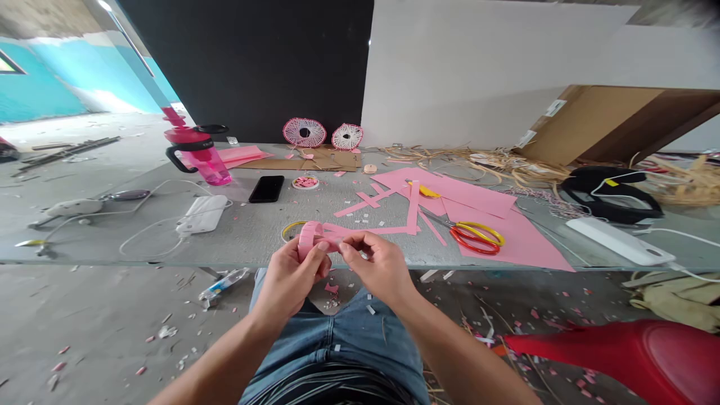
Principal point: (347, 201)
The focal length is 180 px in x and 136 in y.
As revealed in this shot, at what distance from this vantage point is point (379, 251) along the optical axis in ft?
0.720

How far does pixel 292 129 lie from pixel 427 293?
140.9cm

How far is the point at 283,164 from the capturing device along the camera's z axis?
0.717 meters

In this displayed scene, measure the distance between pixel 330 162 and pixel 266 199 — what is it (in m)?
0.342

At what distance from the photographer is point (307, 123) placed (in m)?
0.841

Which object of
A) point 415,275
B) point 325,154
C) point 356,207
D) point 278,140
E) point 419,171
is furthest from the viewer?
point 278,140

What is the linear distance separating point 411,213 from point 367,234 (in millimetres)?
294

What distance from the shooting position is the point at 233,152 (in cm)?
81.0

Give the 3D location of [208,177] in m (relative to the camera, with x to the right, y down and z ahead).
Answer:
(-0.448, -0.103, 0.572)

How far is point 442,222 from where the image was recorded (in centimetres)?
46.1

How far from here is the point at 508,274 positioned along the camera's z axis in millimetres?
1245

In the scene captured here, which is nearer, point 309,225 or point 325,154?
point 309,225

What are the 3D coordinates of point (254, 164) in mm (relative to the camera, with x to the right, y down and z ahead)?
(-381, -203, 721)

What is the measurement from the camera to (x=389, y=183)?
0.625m

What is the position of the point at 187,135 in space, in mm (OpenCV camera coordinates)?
(-411, -225, 454)

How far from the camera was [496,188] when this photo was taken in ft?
2.105

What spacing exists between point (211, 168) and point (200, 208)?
214 mm

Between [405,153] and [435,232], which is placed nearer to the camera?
[435,232]

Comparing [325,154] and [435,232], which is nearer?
[435,232]

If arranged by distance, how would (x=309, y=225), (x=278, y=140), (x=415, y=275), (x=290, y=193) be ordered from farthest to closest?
(x=278, y=140) → (x=415, y=275) → (x=290, y=193) → (x=309, y=225)

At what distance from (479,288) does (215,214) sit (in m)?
1.524

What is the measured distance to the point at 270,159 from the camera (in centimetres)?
76.1

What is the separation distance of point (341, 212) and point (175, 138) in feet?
1.593
